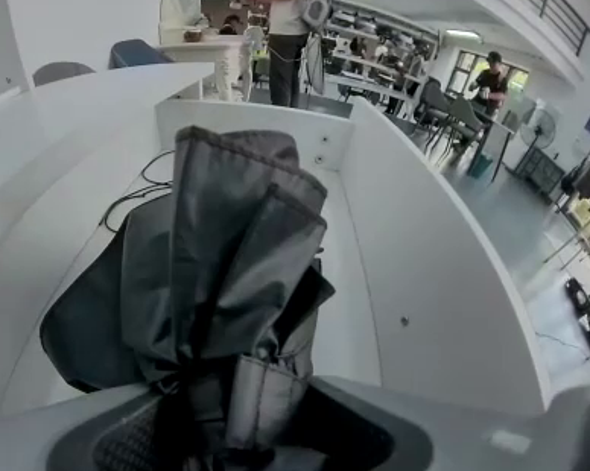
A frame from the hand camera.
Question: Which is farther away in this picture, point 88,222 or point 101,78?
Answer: point 101,78

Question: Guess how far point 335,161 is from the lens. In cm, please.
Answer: 36.1 cm

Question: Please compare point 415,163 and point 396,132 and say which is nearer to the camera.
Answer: point 415,163

